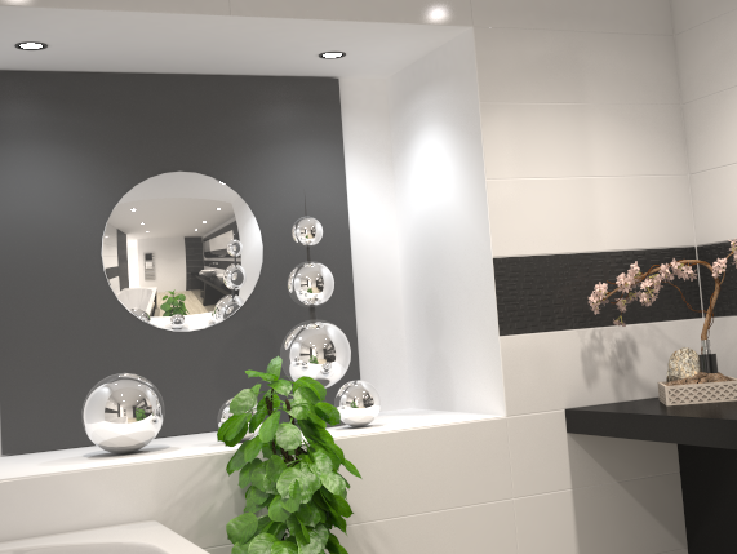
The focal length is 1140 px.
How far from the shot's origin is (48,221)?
14.2ft

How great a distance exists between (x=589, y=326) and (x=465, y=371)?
1.63 ft

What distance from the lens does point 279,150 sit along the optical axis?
4.65 m

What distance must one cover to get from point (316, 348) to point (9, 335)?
3.60 feet

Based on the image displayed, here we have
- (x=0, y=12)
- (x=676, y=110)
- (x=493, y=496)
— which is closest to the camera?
(x=0, y=12)

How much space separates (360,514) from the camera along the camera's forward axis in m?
3.80

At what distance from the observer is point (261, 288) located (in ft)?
15.0

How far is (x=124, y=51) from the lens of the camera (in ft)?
13.5

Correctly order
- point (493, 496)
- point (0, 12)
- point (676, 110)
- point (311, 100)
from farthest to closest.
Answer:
point (311, 100) > point (676, 110) > point (493, 496) > point (0, 12)

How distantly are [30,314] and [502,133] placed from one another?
1.83m

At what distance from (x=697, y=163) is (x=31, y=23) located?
2.45 meters

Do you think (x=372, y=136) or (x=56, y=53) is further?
(x=372, y=136)

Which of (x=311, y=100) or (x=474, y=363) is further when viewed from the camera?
(x=311, y=100)

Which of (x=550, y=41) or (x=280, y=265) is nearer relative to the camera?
(x=550, y=41)

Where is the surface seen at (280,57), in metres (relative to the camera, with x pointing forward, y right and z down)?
(4.37, -0.33, -0.84)

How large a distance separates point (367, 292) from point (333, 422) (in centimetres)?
138

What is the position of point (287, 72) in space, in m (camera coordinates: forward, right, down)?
(4.64, -0.33, -0.83)

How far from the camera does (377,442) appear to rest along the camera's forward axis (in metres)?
3.84

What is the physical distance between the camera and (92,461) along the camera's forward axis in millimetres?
3716

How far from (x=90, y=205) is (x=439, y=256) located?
4.35ft

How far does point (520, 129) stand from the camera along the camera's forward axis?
13.5 ft

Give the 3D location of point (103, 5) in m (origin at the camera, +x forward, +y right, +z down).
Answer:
(3.62, -0.83, -0.85)

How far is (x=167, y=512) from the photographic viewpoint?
358cm
